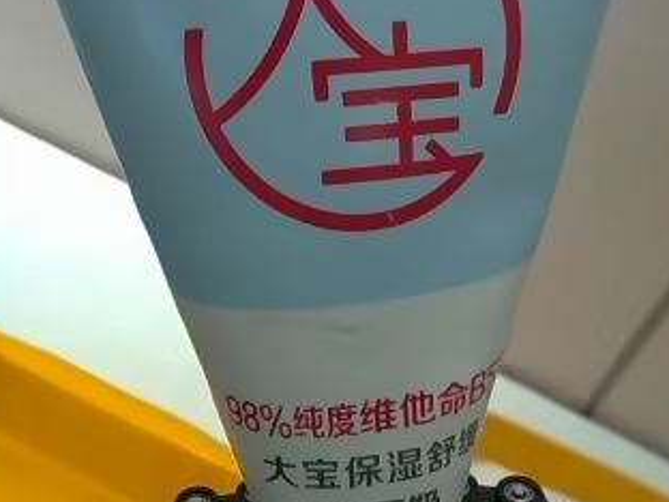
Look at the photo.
Question: Which lies at the greater depth: the tube near column 350, row 140 or the surface at column 84, row 198?
Answer: the surface at column 84, row 198

Question: Is the surface at column 515, row 71 nearer than 60 mm to the camera or not? (yes/no)
Answer: no

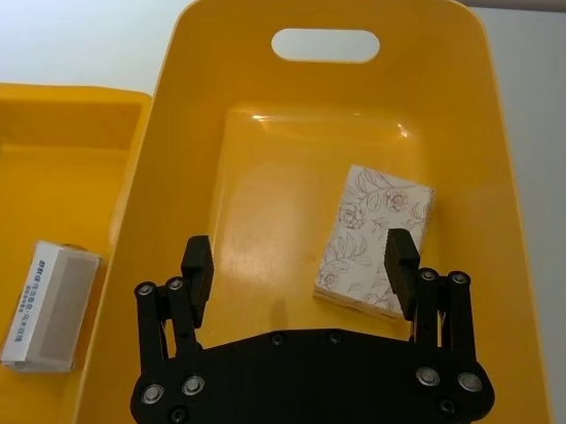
Question: Which lies at the greater depth: the patterned box near column 377, row 235 or the surface at column 366, row 399?
Answer: the patterned box near column 377, row 235

Question: Is the surface at column 176, row 261 nearer than 700 mm to the camera or not? (yes/no)
Answer: yes

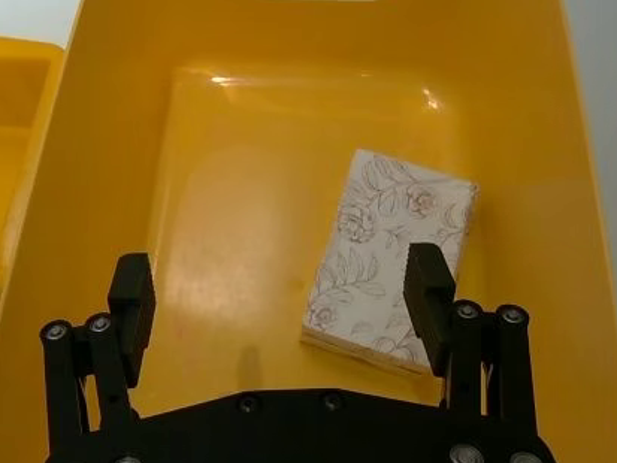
Question: Which lies at the greater depth: the surface at column 139, row 250 or the deep yellow tub near column 91, row 120?
Answer: the surface at column 139, row 250

Question: Is the small beige-white cardboard box near column 389, row 245 nearer than 100 mm to the camera or not? (yes/no)
Answer: no

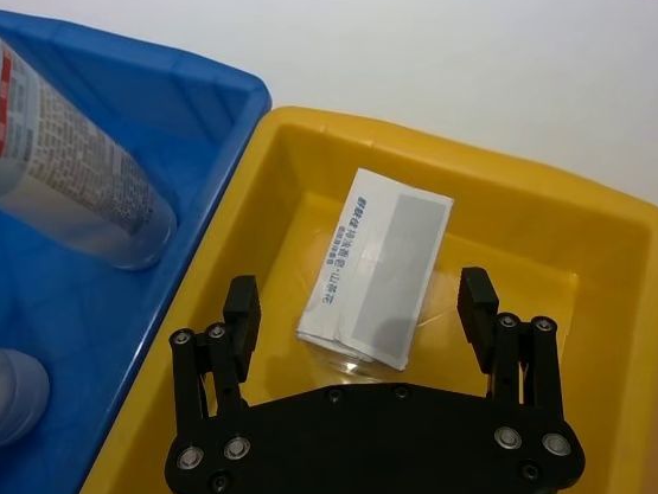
Question: Which lies at the greater depth: the surface at column 574, row 459 or the upright box near column 375, row 269?
Answer: the upright box near column 375, row 269

Question: Is the surface at column 242, row 136 nearer than 400 mm to the camera or not? (yes/no)
Answer: yes

